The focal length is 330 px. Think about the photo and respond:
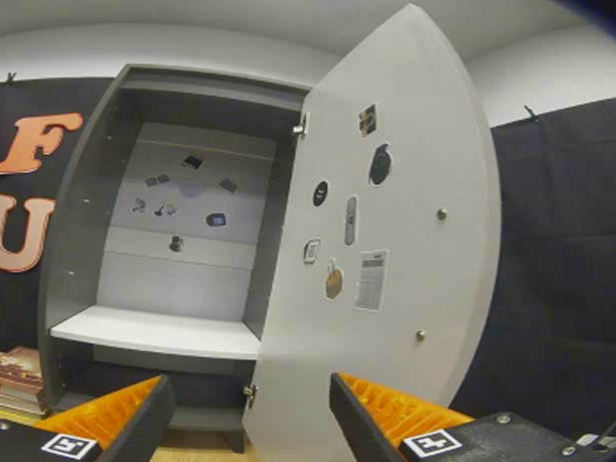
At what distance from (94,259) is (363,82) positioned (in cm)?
75.5

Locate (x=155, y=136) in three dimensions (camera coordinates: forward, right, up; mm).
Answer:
(883, -458, 347)

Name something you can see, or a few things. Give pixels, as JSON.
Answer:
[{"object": "white cabinet door", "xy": [399, 288]}]

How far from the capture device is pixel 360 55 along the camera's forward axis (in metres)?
0.41

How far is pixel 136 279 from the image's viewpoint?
2.630 feet

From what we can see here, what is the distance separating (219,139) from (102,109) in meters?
0.47

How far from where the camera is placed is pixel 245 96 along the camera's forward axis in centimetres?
71.0

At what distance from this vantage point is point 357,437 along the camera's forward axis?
9.7 cm

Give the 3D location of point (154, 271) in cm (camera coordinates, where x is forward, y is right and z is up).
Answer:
(82.4, -42.9, -12.5)

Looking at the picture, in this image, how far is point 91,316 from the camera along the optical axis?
58.5 cm

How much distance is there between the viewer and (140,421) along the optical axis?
8.4 cm

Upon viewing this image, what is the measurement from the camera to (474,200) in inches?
7.58

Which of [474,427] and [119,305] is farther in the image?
[119,305]

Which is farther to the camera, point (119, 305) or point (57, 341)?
point (119, 305)

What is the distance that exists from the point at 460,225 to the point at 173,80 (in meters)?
0.73

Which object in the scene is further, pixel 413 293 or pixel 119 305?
pixel 119 305

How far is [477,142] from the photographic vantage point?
0.19 m

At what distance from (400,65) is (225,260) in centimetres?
75.4
